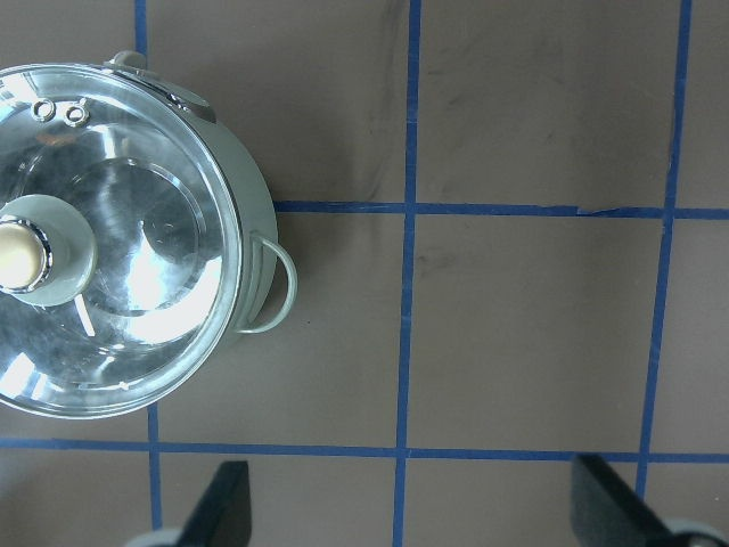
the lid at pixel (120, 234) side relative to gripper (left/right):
Left
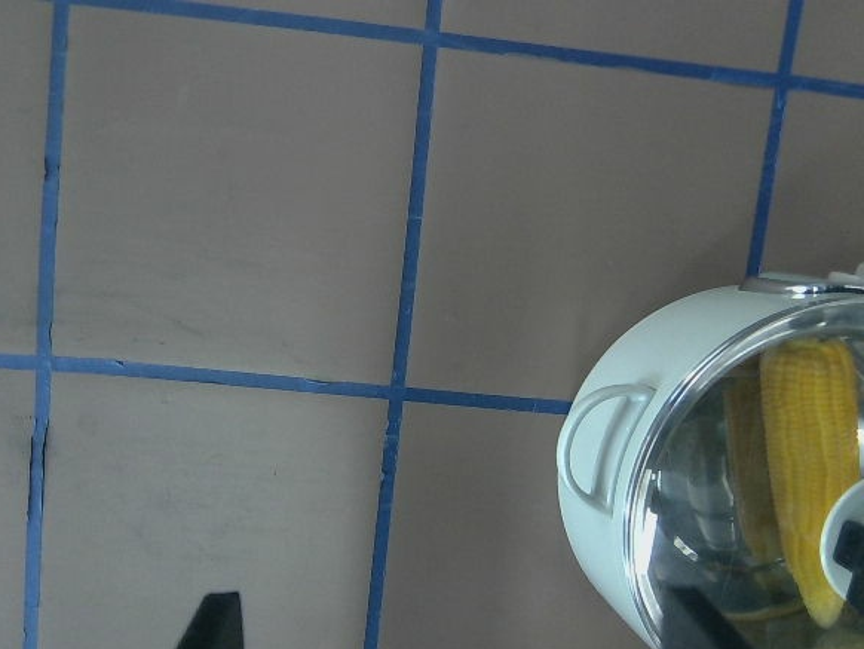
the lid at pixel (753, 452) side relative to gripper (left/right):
Right
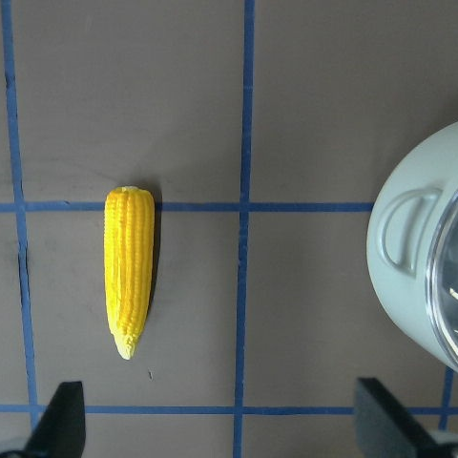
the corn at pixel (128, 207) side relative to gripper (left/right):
Left
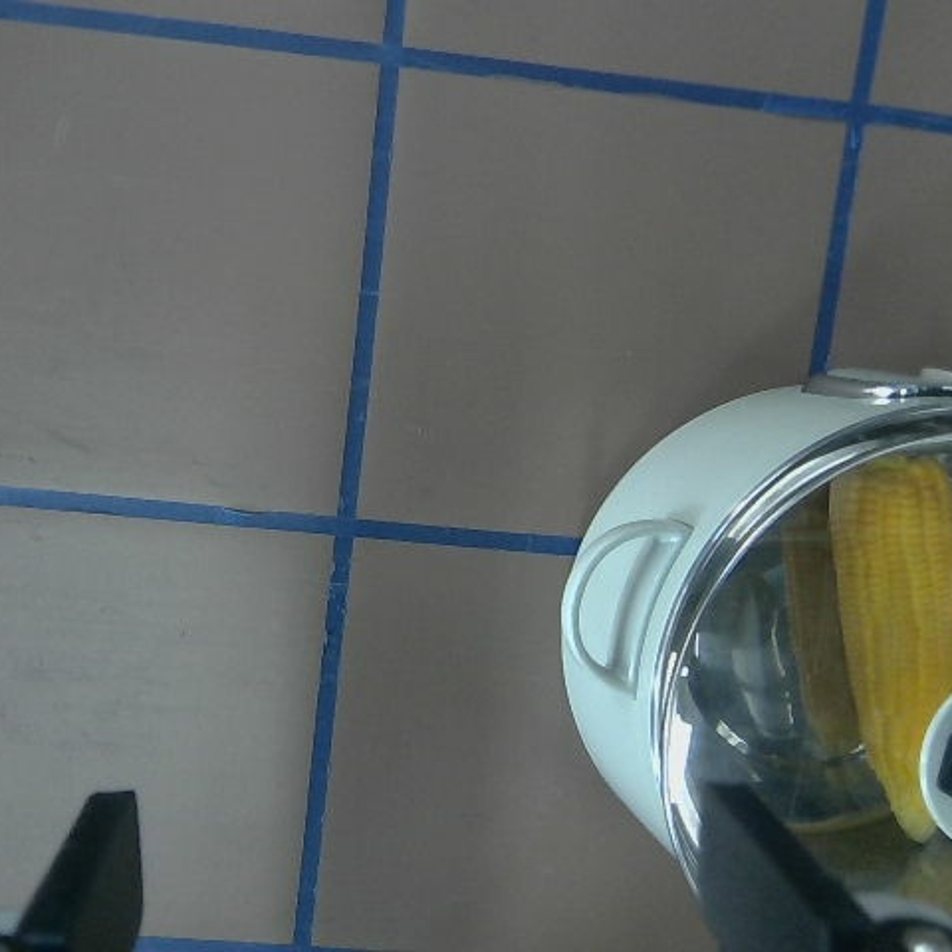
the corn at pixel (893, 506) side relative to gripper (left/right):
Right
